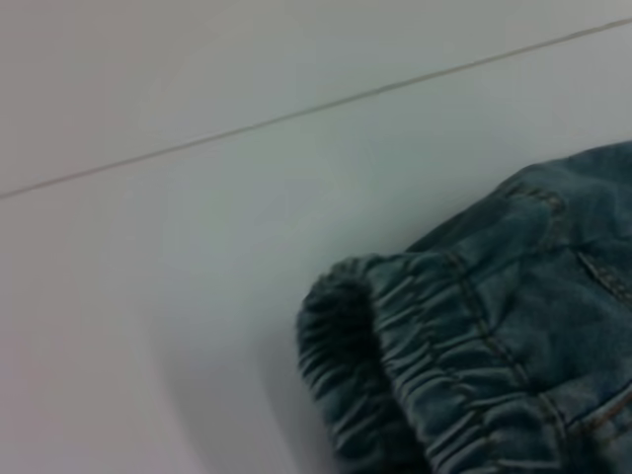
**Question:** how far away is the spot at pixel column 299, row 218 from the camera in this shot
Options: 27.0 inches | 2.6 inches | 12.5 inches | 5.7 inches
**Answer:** 12.5 inches

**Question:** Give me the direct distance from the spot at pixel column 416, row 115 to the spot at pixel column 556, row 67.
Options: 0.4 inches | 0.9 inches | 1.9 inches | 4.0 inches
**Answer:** 4.0 inches

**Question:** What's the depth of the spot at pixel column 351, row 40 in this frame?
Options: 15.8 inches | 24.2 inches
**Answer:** 15.8 inches

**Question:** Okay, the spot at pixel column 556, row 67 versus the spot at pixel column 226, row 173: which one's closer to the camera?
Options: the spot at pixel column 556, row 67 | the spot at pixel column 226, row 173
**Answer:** the spot at pixel column 226, row 173

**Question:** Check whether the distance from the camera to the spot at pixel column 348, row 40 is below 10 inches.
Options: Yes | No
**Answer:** No

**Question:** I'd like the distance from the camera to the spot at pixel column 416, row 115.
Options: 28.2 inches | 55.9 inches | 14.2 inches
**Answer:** 14.2 inches

